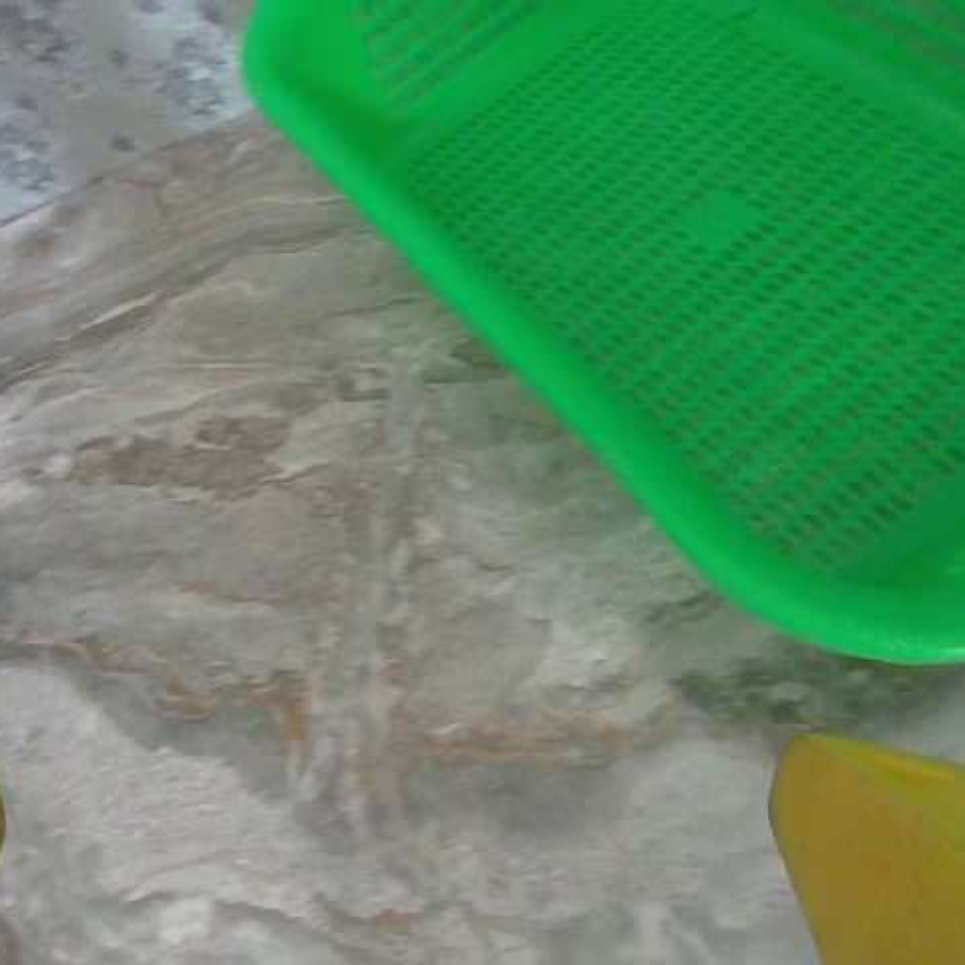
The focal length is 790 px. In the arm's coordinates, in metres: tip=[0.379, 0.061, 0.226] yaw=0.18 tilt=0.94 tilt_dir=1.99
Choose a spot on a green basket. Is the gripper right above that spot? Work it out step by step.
Green basket: at (698, 242)
Spot straight below the gripper: (572, 835)
Error right in the picture ≈ 0.084 m
Error up in the picture ≈ 0.232 m
Picture right, in the arm's axes = (cos(yaw), sin(yaw)) = (cos(0.18), sin(0.18)) = (0.984, 0.179)
Picture up, in the arm's axes = (-sin(yaw), cos(yaw)) = (-0.179, 0.984)
Move = error right * picture right + error up * picture up = 0.084 * (0.984, 0.179) + 0.232 * (-0.179, 0.984) = (0.041, 0.243) m
Goal = tip + move = (0.379, 0.061) + (0.041, 0.243) = (0.420, 0.304) m
Length of the move = sqrt(0.041^2 + 0.243^2) = 0.246 m
Lined up (within 0.02 m)? 0.246 >= 0.02, so no
